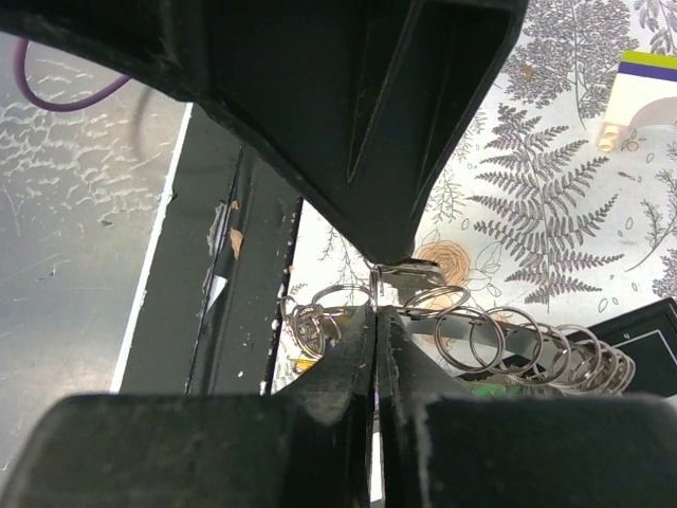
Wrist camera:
Give me the range from the camera to pixel <589, 160>. Measure in centimeters. A rough figure will do. Answer: 31
camera to pixel <444, 251> distance pls
Measure in centimeters. A rough figure will do. Answer: 32
Give an estimate of the distance between pixel <345, 402> and pixel <589, 160>. Measure in centimeters. A rough figure will do. Answer: 31
How far back from pixel <419, 165> is pixel <249, 283> along the optical axis (centimeters)? A rough figure will do. Answer: 24
